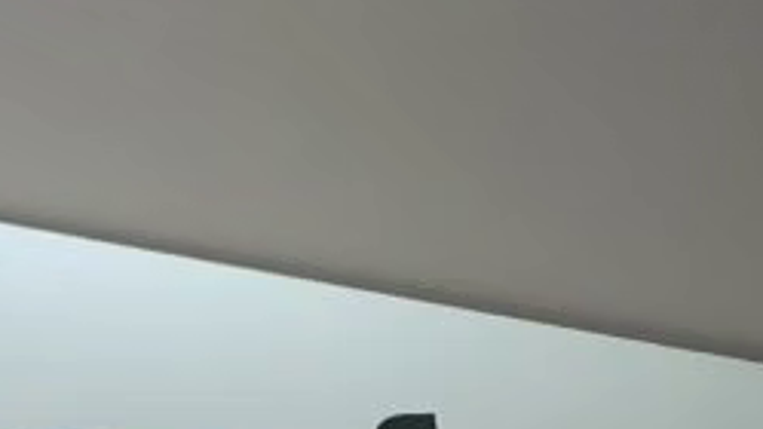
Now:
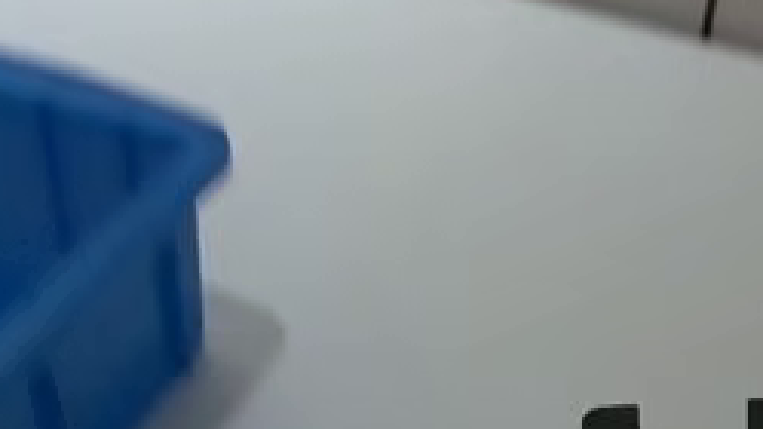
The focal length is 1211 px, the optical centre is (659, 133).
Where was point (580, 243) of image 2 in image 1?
out of view
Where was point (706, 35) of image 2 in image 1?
out of view
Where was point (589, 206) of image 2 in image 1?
out of view
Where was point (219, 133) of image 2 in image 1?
out of view
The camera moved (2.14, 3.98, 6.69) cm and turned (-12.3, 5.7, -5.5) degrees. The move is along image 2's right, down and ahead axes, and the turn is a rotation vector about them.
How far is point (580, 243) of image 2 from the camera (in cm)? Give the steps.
Same point in image 1: out of view, so can't triangulate
Depth ≈ 40.7 cm
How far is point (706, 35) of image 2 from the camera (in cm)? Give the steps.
Same point in image 1: out of view, so can't triangulate
Depth ≈ 53.6 cm
